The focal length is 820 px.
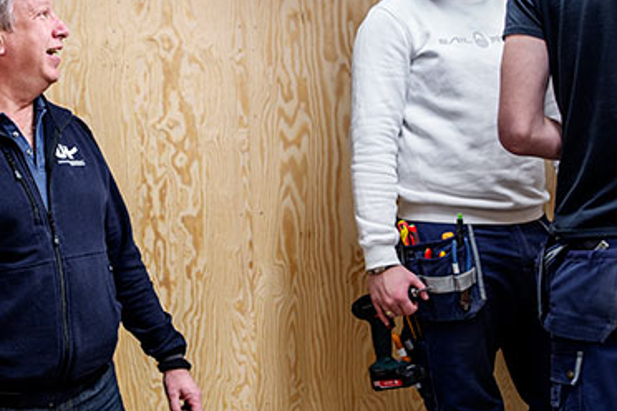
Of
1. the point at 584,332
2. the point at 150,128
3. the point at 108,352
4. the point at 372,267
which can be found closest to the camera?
the point at 584,332

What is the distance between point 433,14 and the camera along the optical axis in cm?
204

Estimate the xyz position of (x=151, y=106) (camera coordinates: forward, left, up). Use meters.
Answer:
(2.32, 0.45, 0.28)

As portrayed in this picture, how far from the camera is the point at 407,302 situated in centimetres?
192

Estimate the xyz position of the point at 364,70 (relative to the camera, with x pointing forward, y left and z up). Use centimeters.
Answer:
(204, -13, 33)

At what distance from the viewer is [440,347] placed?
1.93 metres

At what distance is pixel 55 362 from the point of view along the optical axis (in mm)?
1528

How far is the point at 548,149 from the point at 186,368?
35.5 inches

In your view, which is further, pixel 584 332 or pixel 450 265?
pixel 450 265

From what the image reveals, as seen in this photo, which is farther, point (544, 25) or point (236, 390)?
point (236, 390)

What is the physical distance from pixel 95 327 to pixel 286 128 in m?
1.01

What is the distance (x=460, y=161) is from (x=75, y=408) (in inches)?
40.5

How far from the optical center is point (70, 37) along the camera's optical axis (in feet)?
7.33

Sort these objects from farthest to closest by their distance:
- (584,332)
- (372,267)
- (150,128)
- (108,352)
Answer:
(150,128) → (372,267) → (108,352) → (584,332)

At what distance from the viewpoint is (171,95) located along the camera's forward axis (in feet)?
7.64

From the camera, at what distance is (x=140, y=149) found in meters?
2.32

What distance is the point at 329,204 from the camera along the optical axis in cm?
246

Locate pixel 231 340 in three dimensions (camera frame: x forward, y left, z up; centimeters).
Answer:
(242, 23, -40)

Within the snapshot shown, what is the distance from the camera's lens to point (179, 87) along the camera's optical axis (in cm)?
233

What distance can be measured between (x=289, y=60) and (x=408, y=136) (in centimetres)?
54

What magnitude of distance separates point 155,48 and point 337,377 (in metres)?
1.11

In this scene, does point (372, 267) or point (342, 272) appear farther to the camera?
point (342, 272)

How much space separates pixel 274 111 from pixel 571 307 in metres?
1.20
